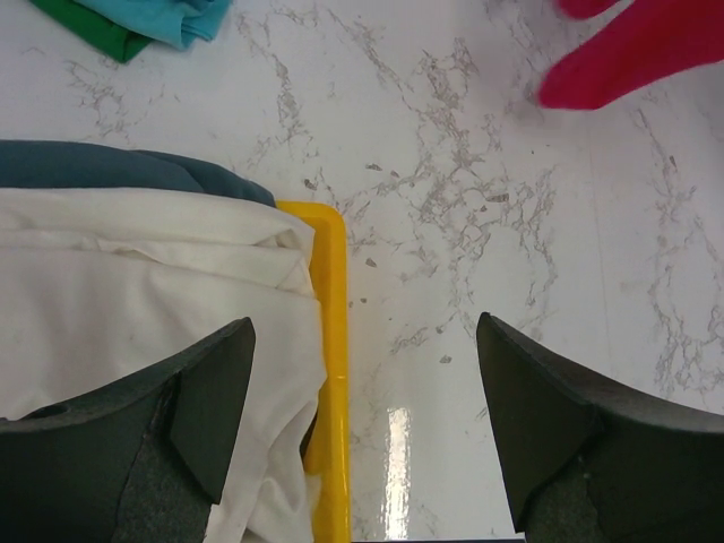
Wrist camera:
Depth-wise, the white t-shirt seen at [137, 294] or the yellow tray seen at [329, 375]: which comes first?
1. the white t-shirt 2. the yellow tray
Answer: 1
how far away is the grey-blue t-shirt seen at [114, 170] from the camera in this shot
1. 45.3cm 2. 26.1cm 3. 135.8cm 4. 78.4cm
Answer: 2
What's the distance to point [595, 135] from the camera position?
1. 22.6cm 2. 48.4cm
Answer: 2
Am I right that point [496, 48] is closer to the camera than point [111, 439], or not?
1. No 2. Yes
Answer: 1
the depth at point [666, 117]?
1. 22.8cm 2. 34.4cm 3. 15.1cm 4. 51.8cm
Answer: 4
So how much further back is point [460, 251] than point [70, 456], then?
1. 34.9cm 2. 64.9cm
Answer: 1
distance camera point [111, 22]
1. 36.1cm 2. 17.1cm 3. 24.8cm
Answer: 1
